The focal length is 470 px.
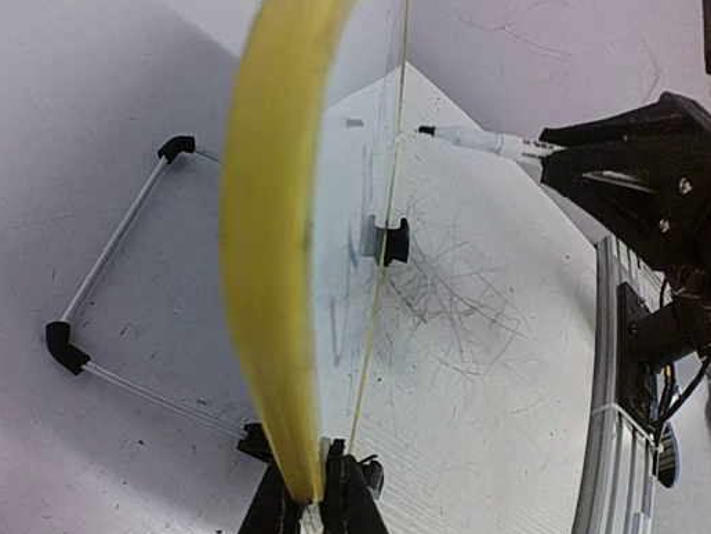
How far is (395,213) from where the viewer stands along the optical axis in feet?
1.194

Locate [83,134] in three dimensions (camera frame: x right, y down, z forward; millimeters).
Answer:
(-160, -77, 237)

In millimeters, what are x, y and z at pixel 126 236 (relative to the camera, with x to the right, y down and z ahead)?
(-120, -15, 226)

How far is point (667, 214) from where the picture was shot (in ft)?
0.581

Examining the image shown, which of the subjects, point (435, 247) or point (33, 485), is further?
point (435, 247)

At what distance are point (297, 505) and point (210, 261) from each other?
0.192 m

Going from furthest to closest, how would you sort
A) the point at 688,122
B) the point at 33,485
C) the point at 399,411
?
the point at 399,411, the point at 688,122, the point at 33,485

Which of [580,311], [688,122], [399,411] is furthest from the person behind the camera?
[580,311]

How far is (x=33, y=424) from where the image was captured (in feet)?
0.514

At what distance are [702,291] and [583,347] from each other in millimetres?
275

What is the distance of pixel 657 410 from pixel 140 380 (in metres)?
0.495

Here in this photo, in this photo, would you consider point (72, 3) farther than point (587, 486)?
No

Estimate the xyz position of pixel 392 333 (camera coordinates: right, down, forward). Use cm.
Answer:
(2.4, 4.2, 29.9)

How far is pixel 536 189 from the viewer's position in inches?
21.99

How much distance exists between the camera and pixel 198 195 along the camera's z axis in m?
0.266

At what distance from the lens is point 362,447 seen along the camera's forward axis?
24.4cm

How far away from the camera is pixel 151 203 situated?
24.4 cm

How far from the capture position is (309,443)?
6.0 cm

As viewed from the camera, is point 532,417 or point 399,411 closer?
point 399,411

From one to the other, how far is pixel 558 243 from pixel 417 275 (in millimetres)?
262

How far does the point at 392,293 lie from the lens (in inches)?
12.51

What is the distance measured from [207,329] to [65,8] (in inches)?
10.86

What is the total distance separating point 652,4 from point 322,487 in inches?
23.55
